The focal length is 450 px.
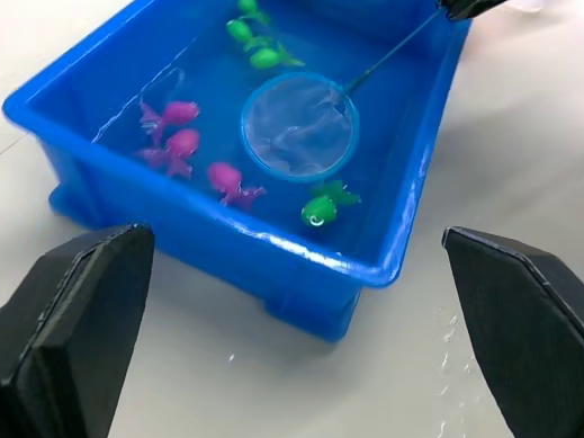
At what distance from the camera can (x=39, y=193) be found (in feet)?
0.834

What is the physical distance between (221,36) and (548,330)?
31.4cm

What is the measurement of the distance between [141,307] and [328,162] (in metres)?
0.183

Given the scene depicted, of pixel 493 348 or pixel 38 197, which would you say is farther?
pixel 38 197

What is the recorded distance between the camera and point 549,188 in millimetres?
338

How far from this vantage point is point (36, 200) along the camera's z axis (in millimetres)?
252

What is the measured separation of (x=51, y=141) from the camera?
18.6 centimetres

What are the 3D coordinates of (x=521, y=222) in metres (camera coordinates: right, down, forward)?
(0.163, 0.002, 0.314)

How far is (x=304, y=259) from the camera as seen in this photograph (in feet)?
0.593

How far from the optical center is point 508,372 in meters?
0.076

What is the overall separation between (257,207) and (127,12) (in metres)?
0.128

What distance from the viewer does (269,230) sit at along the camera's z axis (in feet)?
0.599

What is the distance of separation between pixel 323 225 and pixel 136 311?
0.170m

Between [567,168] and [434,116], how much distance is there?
0.622 feet

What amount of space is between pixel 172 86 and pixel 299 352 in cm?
18.6

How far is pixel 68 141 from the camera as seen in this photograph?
0.608 feet

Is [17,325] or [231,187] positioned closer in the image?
[17,325]

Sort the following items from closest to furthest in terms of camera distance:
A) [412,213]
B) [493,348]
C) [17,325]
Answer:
[17,325] → [493,348] → [412,213]

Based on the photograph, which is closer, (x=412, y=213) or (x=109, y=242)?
(x=109, y=242)

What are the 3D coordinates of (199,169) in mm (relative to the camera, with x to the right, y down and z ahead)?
(-54, -29, 258)

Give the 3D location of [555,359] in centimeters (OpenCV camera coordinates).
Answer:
(3.9, 2.1, 6.5)

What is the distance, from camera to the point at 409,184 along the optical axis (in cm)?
21.0

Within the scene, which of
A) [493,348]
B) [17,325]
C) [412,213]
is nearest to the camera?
[17,325]
